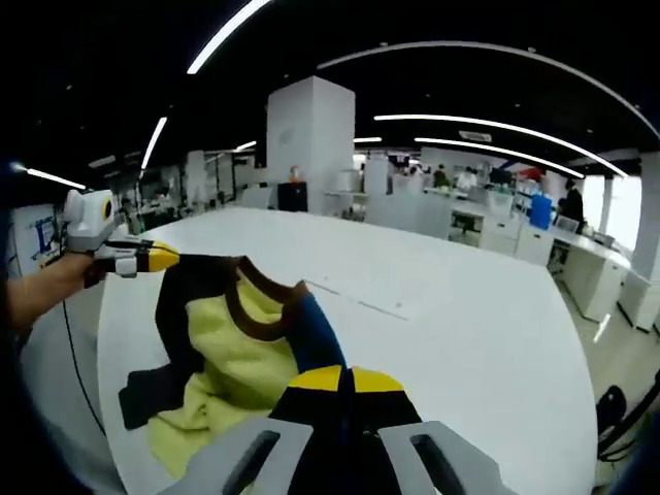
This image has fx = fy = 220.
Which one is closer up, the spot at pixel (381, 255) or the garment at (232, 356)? the garment at (232, 356)
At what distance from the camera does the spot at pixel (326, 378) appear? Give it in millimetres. 93 mm
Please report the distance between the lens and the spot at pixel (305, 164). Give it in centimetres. 288 cm
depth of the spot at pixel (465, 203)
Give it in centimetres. 247 cm
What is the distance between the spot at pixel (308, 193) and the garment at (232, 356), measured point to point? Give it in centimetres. 303 cm
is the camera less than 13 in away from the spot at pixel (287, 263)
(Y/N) N
